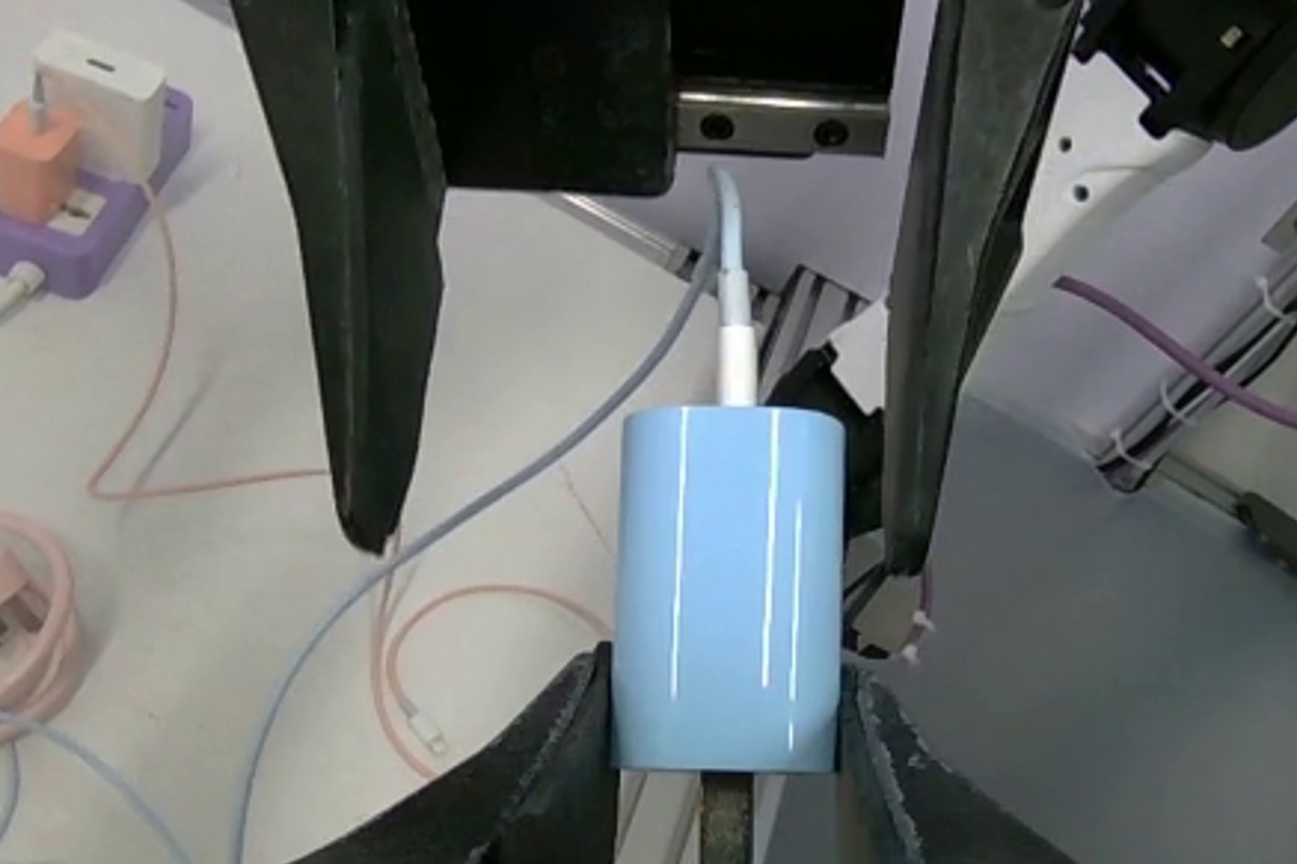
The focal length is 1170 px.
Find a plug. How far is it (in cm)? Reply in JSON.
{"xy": [728, 339], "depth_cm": 15.5}
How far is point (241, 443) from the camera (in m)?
0.59
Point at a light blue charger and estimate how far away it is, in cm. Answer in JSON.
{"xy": [725, 586], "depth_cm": 13.0}
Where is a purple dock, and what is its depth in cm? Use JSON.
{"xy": [111, 197], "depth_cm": 60.4}
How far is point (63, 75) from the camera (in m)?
0.56
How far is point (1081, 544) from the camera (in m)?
0.87
